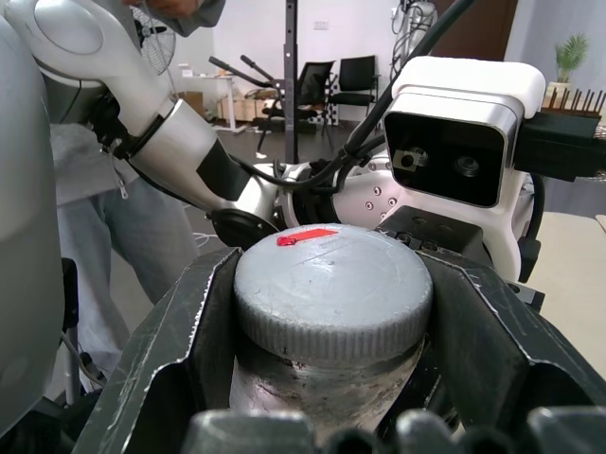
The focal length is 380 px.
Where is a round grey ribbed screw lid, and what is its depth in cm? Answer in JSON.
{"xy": [342, 298], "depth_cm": 7.6}
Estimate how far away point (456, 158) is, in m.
0.128
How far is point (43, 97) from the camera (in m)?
0.233
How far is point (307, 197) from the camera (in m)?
0.272
